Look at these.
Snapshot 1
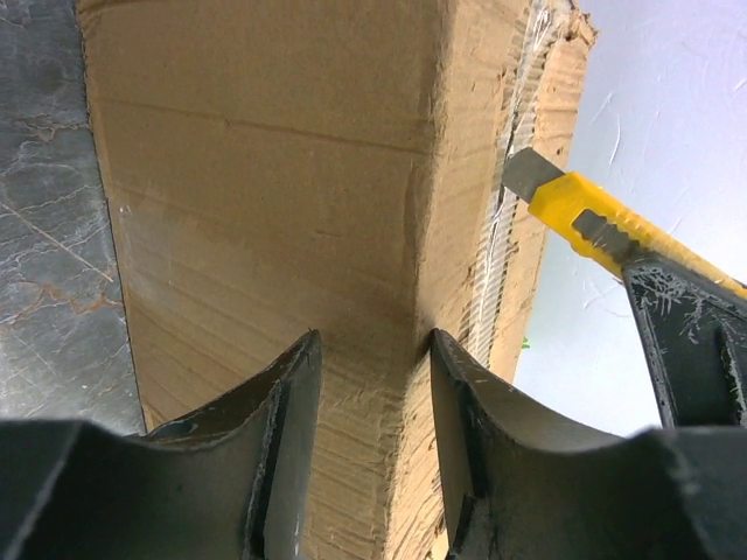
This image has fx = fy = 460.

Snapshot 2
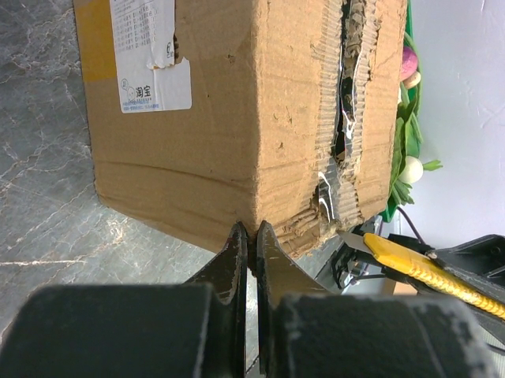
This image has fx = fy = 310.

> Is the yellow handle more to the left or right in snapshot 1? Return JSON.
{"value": "right"}
